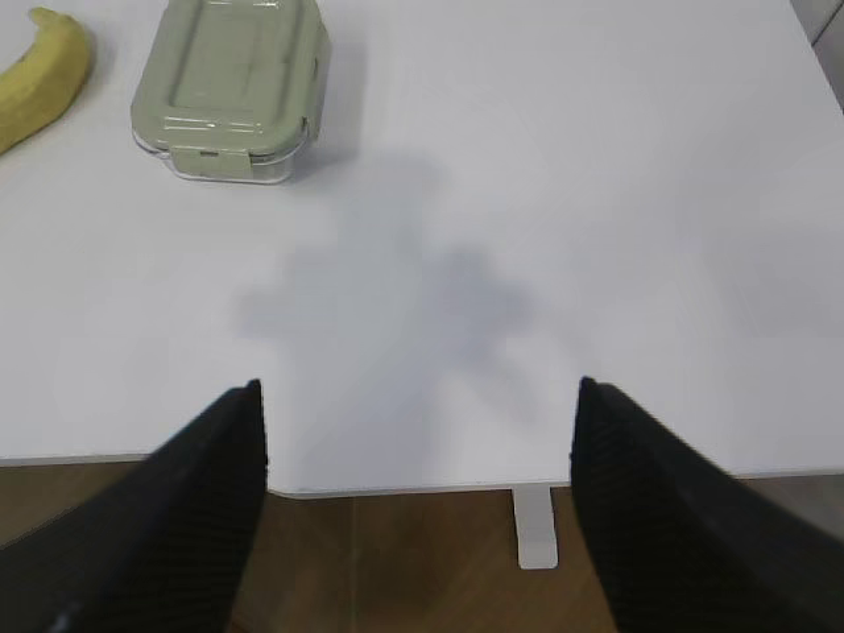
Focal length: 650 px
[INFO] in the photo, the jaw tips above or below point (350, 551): above
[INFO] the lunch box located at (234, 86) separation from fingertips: 33 centimetres
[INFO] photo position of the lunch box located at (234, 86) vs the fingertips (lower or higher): higher
